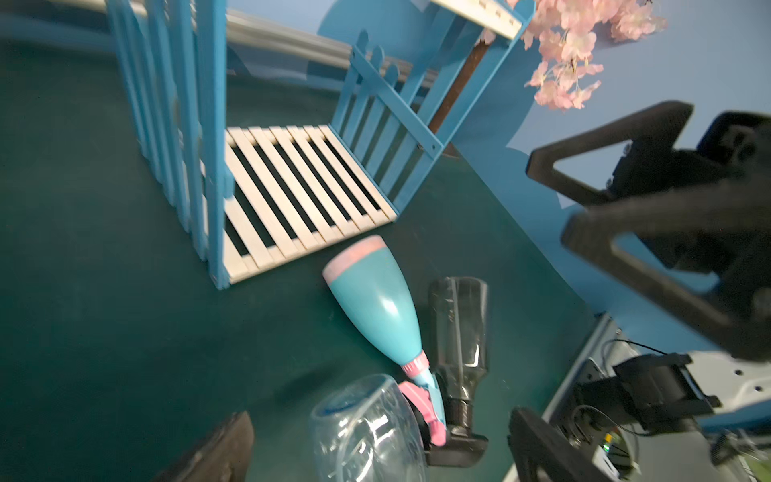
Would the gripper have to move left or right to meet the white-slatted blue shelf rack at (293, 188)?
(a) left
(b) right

a

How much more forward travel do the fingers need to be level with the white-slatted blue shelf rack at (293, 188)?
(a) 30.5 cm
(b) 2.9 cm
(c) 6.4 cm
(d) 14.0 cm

a

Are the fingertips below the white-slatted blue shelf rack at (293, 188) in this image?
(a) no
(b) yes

b

